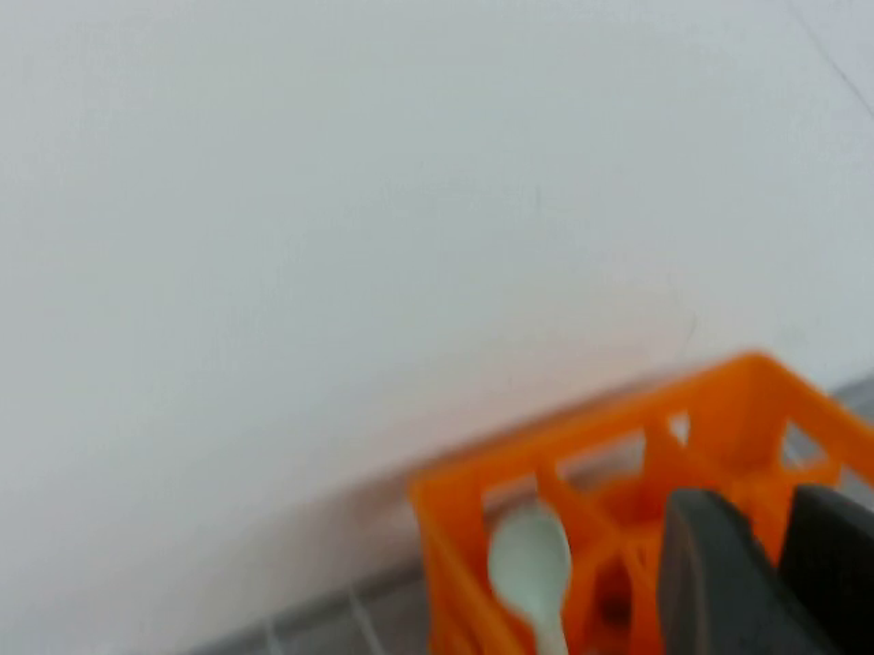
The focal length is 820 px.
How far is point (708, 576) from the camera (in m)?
0.084
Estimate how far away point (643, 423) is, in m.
0.432
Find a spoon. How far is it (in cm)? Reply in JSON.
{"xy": [529, 551], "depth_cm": 35.5}
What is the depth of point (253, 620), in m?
0.477
